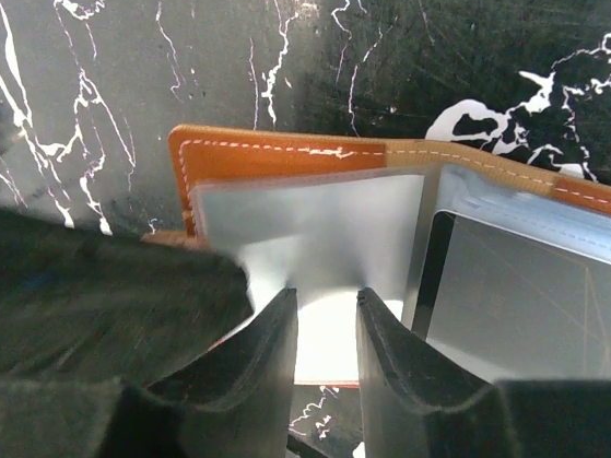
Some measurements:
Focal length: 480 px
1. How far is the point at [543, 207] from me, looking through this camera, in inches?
4.5
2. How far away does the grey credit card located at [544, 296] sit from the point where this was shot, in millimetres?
123
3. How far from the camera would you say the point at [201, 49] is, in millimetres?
150
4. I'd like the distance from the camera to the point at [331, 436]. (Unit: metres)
0.245
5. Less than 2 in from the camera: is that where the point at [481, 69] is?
No
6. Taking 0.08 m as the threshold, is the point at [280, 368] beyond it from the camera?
Yes
